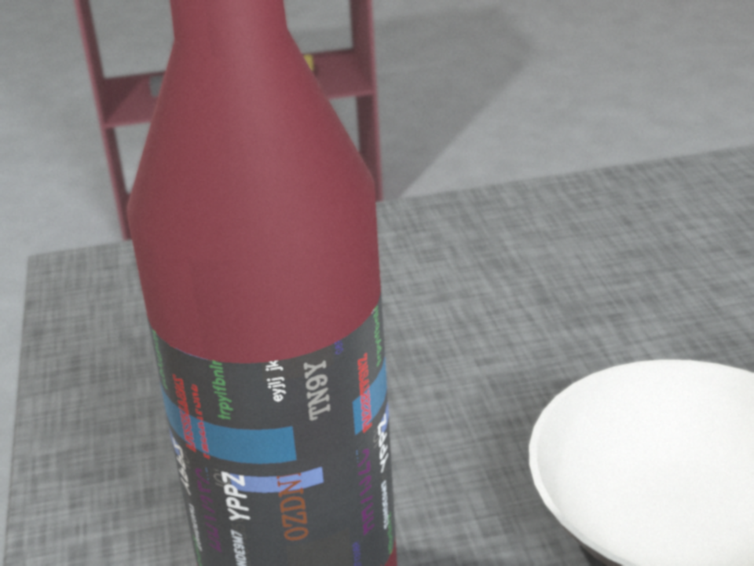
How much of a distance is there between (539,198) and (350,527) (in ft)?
1.229

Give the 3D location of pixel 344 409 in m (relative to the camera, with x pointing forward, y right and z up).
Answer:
(0.351, -0.010, -0.040)

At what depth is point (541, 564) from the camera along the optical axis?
1.491ft

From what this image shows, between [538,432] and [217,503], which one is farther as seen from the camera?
[538,432]

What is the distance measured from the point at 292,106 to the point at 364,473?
0.130m

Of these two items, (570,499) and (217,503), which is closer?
(217,503)

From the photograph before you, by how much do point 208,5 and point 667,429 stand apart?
308 millimetres

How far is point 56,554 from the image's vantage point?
47.3cm

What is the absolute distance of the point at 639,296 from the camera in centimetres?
61.1

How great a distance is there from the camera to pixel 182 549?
472 millimetres

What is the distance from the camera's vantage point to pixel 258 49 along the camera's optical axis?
302 mm

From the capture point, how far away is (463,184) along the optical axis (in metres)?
2.295

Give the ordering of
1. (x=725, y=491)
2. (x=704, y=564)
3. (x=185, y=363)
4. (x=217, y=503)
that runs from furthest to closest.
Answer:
(x=725, y=491) > (x=704, y=564) > (x=217, y=503) > (x=185, y=363)

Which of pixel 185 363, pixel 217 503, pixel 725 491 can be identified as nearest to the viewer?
pixel 185 363

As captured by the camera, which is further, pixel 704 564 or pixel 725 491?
pixel 725 491

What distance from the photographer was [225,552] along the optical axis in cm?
38.1

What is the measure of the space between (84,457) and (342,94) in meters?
1.593

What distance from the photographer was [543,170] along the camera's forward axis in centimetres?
232.5

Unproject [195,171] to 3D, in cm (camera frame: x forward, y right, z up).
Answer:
(30.8, -5.0, 3.1)

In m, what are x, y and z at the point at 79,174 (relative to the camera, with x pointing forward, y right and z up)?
(2.424, -0.647, 0.237)

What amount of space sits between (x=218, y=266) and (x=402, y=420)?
9.45 inches

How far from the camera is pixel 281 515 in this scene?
0.364 meters

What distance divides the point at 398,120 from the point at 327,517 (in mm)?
2245
